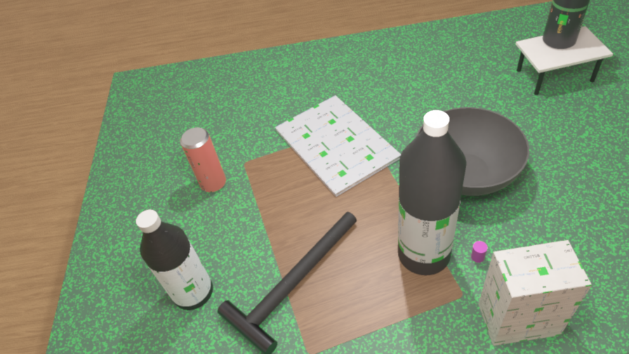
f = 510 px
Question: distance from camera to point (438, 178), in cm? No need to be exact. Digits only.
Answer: 65

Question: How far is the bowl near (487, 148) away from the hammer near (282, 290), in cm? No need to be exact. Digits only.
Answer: 48

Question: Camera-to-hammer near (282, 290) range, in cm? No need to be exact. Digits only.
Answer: 82

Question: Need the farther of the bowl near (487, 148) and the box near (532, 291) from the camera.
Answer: bowl

